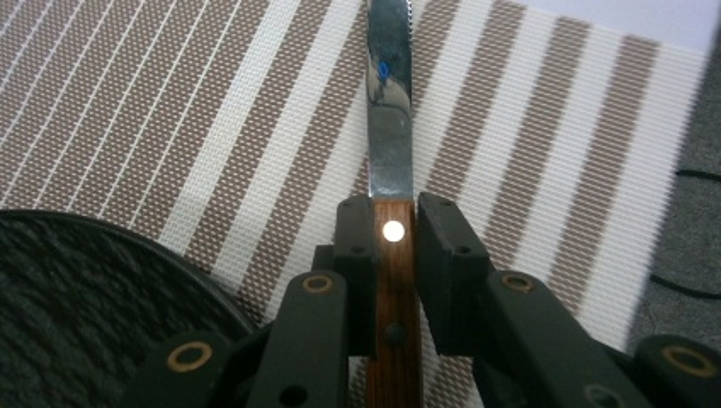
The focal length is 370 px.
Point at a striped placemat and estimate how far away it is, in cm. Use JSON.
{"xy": [184, 106], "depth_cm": 13.6}
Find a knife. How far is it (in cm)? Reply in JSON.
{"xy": [393, 376], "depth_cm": 8.3}
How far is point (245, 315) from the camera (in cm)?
9.8
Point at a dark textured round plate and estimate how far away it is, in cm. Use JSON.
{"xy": [104, 293], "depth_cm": 10.7}
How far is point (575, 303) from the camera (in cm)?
11.3
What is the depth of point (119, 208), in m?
0.131
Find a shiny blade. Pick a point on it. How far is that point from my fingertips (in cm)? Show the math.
Where the fingertips would meet: pixel (389, 225), depth ≈ 11.2 cm
Shiny blade: pixel (386, 131), depth ≈ 9.6 cm
Ahead = object depth - fingertip depth = 9.6 - 11.2 = -1.6 cm
Right of the fingertips ≈ -0.2 cm
Down from the fingertips ≈ -2.5 cm
Total distance = sqrt(ahead^2 + right^2 + down^2) = sqrt((-1.6)^2 + (-0.2)^2 + (-2.5)^2) = 3.0 cm
